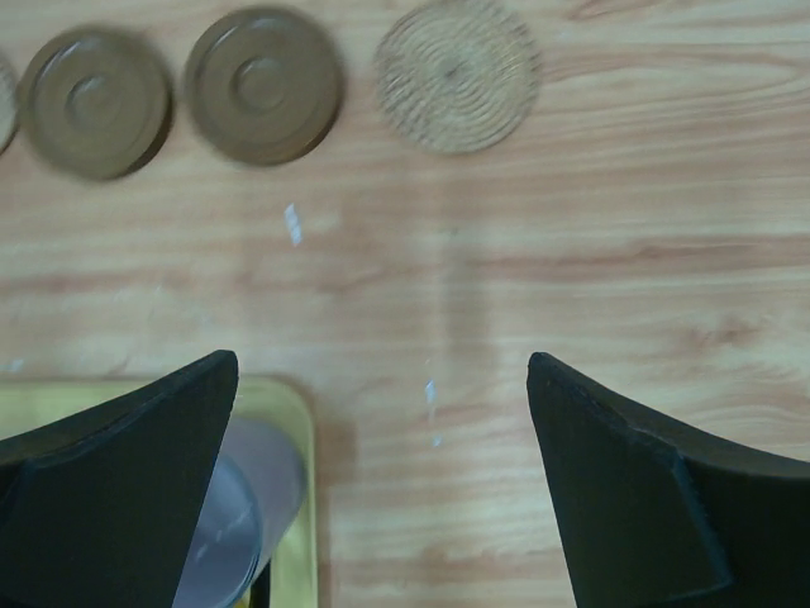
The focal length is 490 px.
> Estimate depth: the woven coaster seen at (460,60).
Roughly 0.327m.
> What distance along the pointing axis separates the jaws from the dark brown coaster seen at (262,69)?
0.253m along the approach axis.
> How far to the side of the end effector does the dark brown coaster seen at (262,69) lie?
That's 0.088m left.
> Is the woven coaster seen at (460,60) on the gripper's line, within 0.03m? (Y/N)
N.
